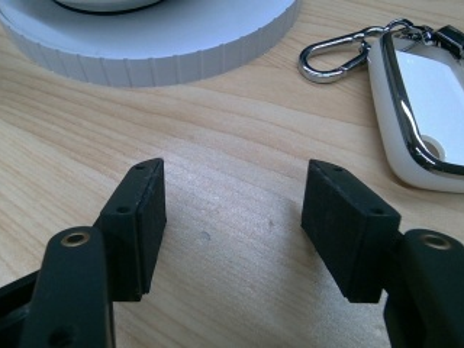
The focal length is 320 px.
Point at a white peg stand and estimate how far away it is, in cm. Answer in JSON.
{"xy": [174, 42], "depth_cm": 13.3}
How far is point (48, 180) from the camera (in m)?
0.116
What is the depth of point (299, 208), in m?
0.111
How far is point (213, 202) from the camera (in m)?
0.112
